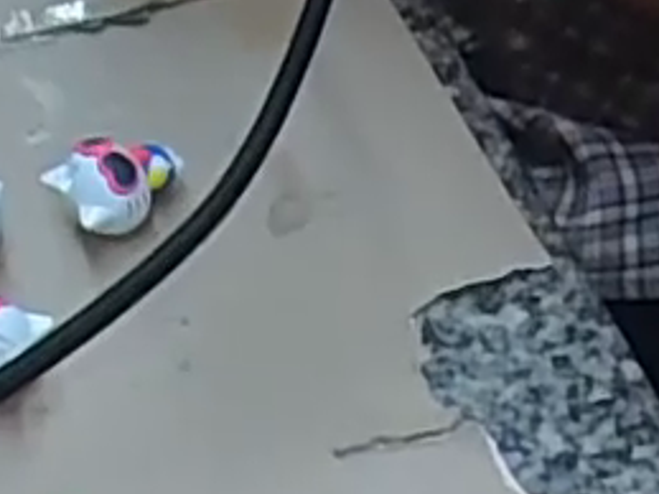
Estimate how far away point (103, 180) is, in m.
0.38
